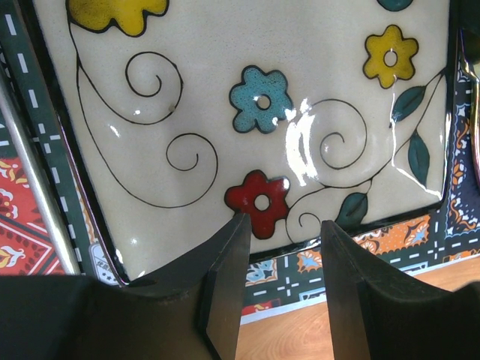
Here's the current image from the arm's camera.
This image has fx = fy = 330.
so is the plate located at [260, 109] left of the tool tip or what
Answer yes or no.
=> Yes.
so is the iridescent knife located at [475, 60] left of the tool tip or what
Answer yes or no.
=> No.
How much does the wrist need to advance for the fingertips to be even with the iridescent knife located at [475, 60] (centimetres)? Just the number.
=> 11.4
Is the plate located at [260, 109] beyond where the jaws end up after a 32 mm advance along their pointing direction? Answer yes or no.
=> Yes.
